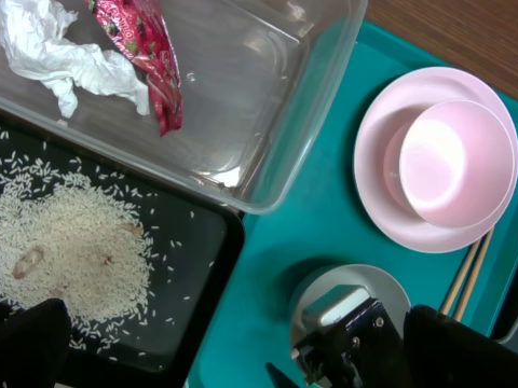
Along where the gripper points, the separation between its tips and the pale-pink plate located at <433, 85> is 29.4 centimetres.
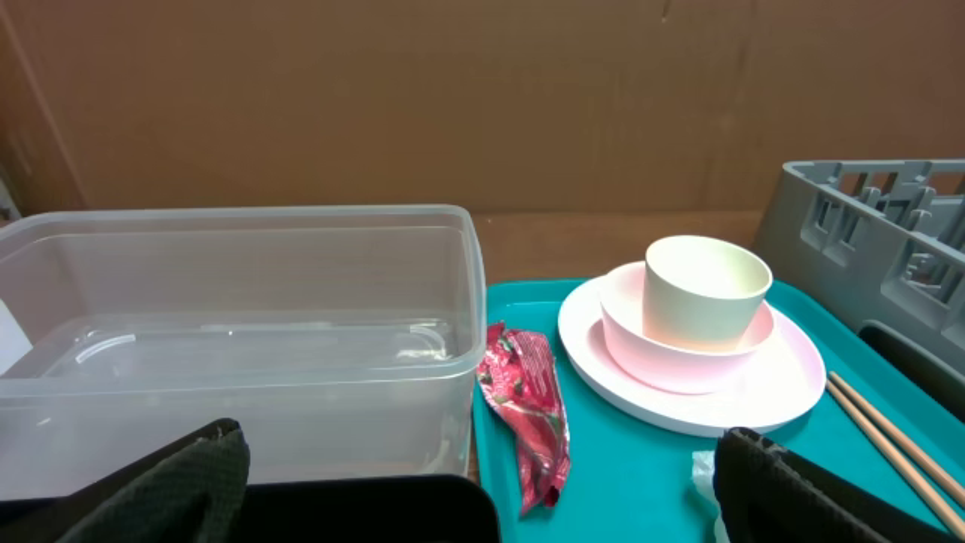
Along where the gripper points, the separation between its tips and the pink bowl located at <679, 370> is 18.0 centimetres.
